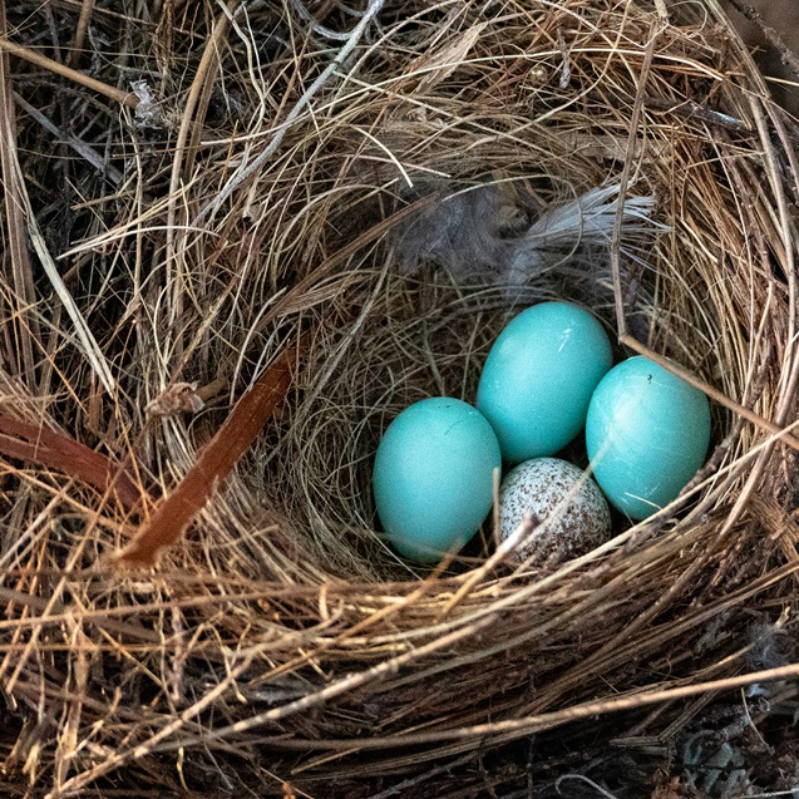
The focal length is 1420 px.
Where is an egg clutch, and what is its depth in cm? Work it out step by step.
Position in the image: (528, 434)
Opposite edges: (375, 498), (700, 393)
Apparent size = √((700 - 375)² + (498 - 393)²) = 342 px
Physical size ≈ 5.3 cm
Depth = focal length · physical size / apparent size = 1420 · 5.3 / 342 = 22.0 cm
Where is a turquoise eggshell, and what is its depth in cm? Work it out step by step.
Position in the image: (435, 477)
Opposite edges: (418, 561), (452, 398)
Apparent size = √((452 - 418)² + (561 - 398)²) = 167 px
Physical size ≈ 2.6 cm
Depth = focal length · physical size / apparent size = 1420 · 2.6 / 167 = 22.1 cm
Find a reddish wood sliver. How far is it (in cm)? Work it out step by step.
Position in the image: (213, 462)
Opposite edges: (133, 566), (300, 343)
Apparent size = √((300 - 133)² + (566 - 343)²) = 279 px
Physical size ≈ 4.0 cm
Depth = focal length · physical size / apparent size = 1420 · 4.0 / 279 = 20.4 cm
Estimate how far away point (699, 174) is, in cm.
22.0
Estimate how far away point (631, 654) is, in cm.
19.7
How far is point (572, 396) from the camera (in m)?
0.227
